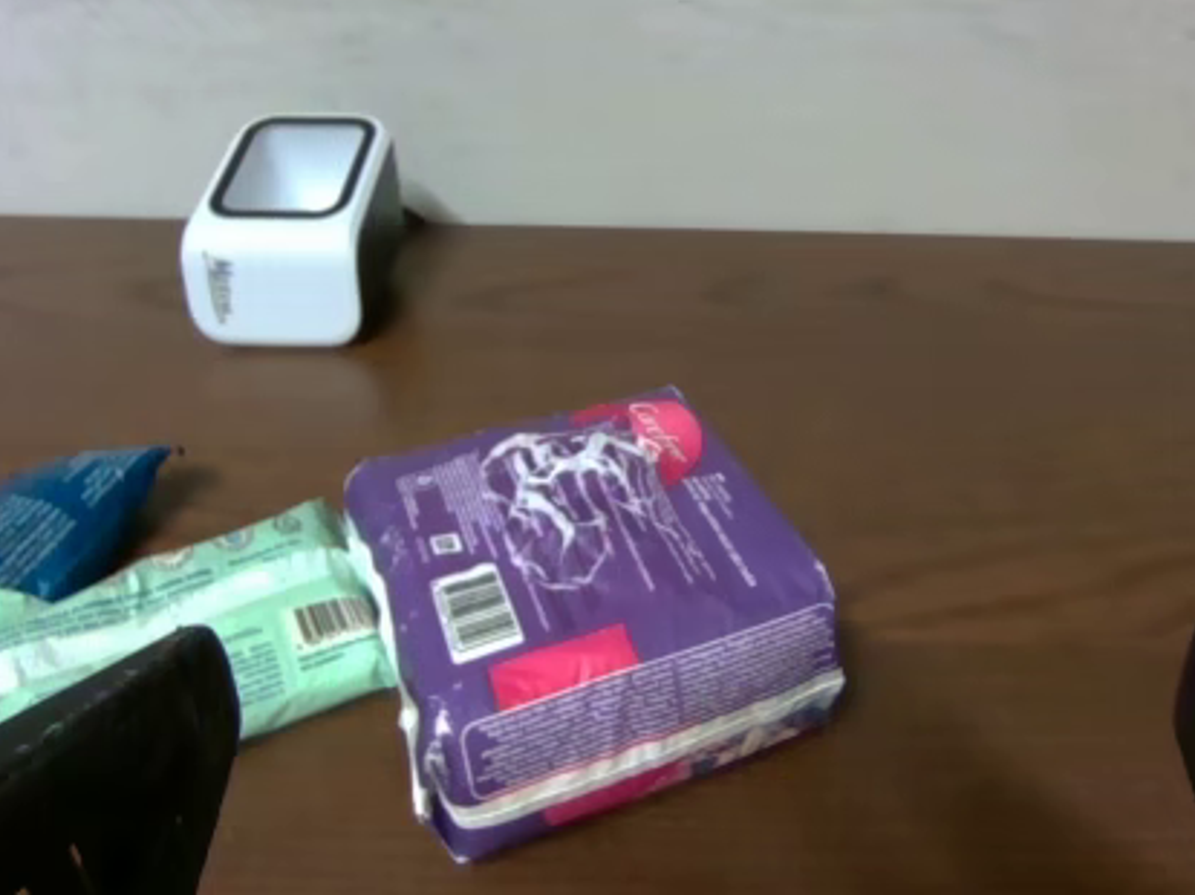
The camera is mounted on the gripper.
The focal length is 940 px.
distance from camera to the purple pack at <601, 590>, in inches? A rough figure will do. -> The purple pack at <601, 590> sits about 10 in away.
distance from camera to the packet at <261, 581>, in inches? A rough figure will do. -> The packet at <261, 581> sits about 11 in away.
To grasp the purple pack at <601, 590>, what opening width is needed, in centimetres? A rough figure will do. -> Probably around 12 cm.
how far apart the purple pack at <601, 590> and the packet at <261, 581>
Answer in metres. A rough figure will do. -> Around 0.11 m.
